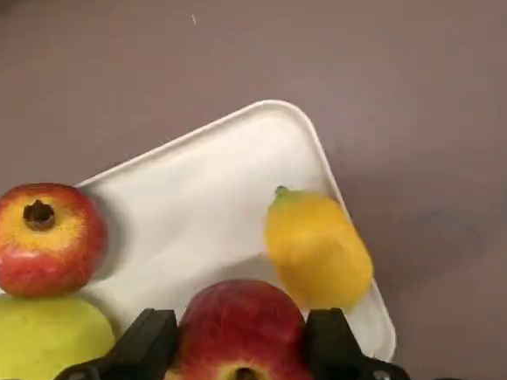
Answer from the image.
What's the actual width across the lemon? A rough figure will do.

Around 55 mm.

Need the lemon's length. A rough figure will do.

Around 90 mm.

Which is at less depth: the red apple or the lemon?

The red apple.

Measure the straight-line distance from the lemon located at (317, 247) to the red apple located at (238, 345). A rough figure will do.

Around 88 mm.

